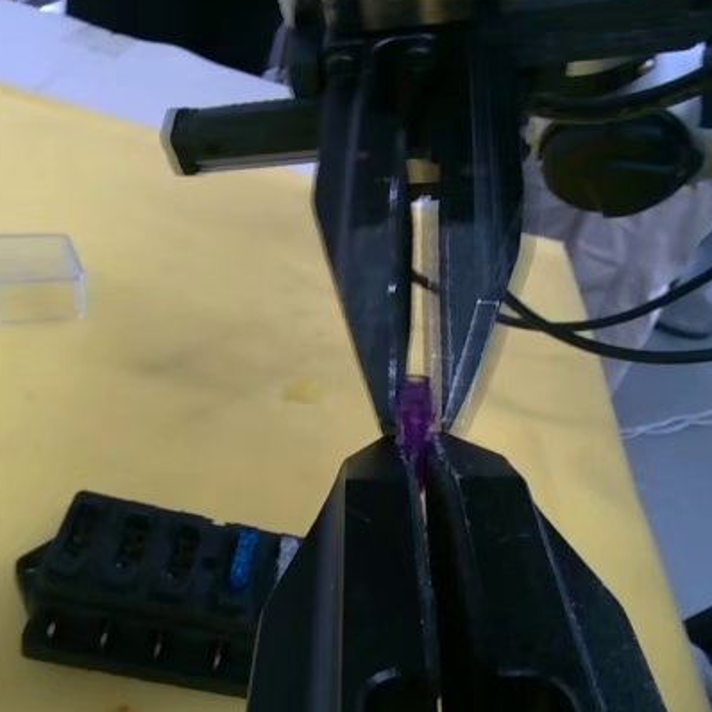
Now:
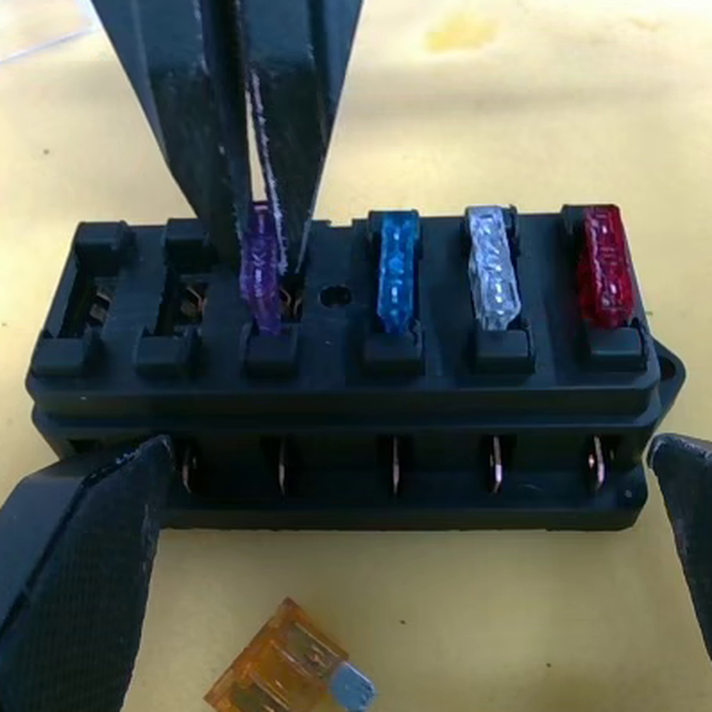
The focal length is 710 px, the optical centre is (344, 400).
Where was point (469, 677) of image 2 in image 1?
out of view
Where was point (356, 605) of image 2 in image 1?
out of view
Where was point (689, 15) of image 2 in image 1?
hidden
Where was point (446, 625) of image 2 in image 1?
out of view
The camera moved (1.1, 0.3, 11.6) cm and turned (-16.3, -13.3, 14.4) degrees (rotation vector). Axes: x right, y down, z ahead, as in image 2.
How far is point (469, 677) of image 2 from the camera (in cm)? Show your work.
Same point in image 1: out of view, so can't triangulate
Depth ≈ 10.3 cm
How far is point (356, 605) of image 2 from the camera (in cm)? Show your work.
Same point in image 1: out of view, so can't triangulate
Depth ≈ 11.0 cm
